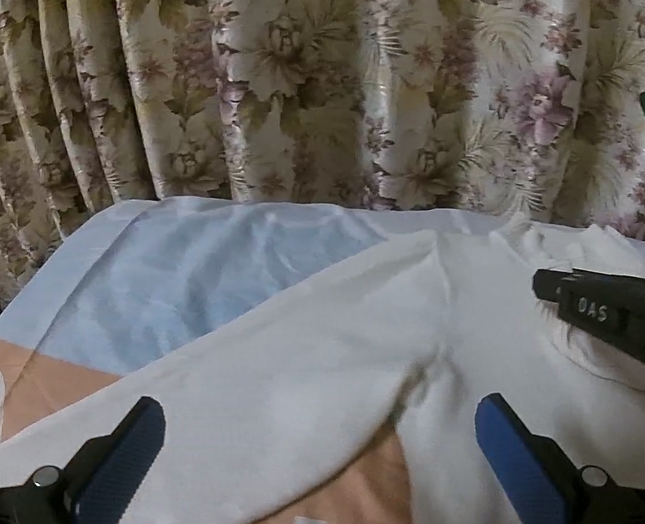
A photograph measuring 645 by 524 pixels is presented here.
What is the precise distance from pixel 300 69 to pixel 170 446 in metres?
0.518

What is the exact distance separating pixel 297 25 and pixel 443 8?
210 mm

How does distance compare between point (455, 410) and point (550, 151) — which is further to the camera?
point (550, 151)

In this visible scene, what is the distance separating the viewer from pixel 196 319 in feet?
0.862

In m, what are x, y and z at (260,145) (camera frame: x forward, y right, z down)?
(0.509, -0.087, -0.165)

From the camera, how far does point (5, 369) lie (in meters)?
0.212

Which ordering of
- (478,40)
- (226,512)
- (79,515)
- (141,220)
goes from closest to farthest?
(79,515)
(226,512)
(141,220)
(478,40)

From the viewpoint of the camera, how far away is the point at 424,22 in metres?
0.421

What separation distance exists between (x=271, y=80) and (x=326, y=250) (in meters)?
0.288

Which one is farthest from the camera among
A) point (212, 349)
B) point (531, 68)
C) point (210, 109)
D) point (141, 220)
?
point (210, 109)

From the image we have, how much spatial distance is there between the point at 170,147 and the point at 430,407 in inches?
22.24

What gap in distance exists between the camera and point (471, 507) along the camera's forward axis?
14.4cm

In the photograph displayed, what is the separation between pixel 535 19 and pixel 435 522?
0.539 meters

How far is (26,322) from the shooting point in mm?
252

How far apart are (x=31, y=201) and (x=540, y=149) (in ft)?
3.149

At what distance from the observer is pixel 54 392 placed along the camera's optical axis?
0.668 ft

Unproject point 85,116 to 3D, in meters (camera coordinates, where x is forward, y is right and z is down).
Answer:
(0.514, -0.399, -0.255)

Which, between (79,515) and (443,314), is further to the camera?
(443,314)

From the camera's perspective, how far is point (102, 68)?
46.9 centimetres

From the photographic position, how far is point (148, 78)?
489 mm

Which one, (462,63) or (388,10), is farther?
(462,63)

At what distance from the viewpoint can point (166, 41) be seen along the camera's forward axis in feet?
1.571

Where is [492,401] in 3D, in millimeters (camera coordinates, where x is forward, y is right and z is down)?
(98, 51, 41)
